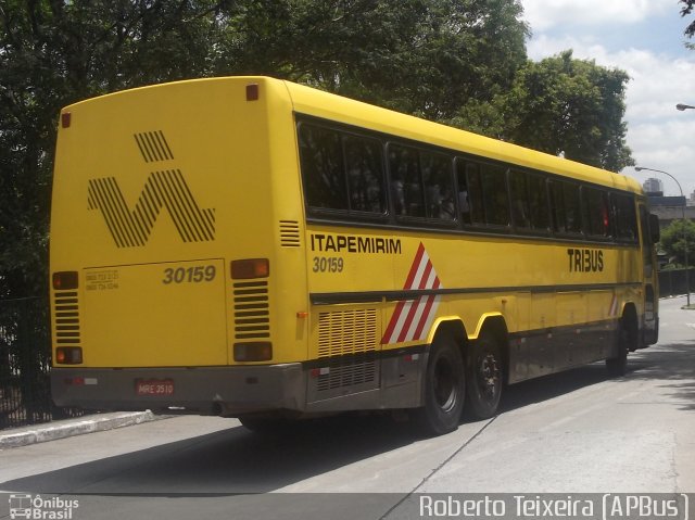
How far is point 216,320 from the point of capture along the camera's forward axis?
25.1 feet

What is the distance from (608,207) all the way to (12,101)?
9.84 m

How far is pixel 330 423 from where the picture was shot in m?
11.2

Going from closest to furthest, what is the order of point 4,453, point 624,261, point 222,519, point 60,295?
point 222,519
point 60,295
point 4,453
point 624,261

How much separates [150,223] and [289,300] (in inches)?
62.2

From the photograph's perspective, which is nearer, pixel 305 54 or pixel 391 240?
pixel 391 240

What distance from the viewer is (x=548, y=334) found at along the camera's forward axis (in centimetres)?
1267

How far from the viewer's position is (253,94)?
25.2ft

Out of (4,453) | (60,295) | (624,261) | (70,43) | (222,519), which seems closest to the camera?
(222,519)

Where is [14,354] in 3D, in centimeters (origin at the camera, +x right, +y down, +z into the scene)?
(-446, 127, 1184)

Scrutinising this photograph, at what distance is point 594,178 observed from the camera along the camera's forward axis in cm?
1467

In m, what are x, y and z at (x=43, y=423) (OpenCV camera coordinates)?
(-4.09, 2.21, 11.89)

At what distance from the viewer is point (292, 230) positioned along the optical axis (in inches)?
299

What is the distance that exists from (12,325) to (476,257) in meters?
6.20

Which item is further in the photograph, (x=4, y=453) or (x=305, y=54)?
(x=305, y=54)

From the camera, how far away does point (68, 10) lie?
13492 millimetres

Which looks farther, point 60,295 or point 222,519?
point 60,295

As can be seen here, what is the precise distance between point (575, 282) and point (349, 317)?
6.43m

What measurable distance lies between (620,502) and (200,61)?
11094mm

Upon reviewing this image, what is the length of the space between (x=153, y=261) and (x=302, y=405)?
1894 mm

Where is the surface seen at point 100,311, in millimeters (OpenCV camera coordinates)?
(-2294, 474, 8203)

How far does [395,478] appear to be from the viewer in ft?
25.3

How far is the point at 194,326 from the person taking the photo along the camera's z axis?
7738mm
